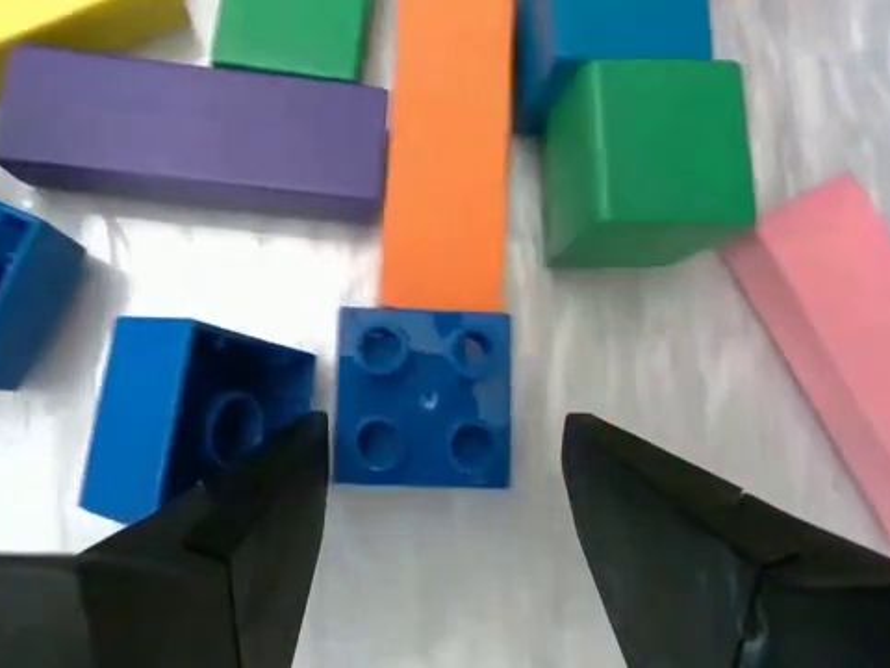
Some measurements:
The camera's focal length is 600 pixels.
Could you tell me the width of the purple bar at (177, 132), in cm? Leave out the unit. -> 2.7
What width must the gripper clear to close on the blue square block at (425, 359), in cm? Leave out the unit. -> 3.1
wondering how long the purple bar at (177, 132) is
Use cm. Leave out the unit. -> 7.6
